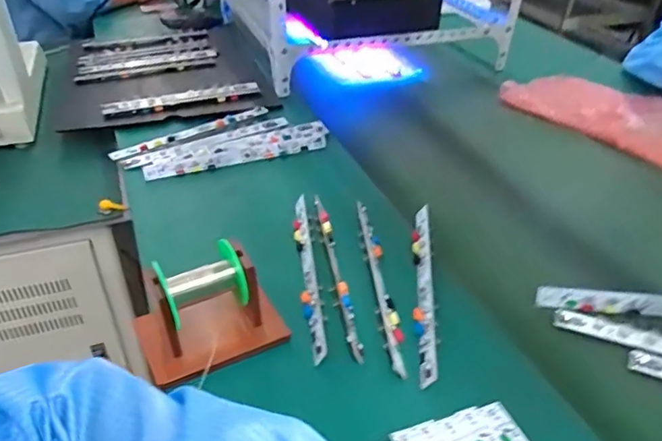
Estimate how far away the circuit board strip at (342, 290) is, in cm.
62.2
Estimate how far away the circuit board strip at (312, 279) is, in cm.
63.2
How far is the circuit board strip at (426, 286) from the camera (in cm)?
60.5
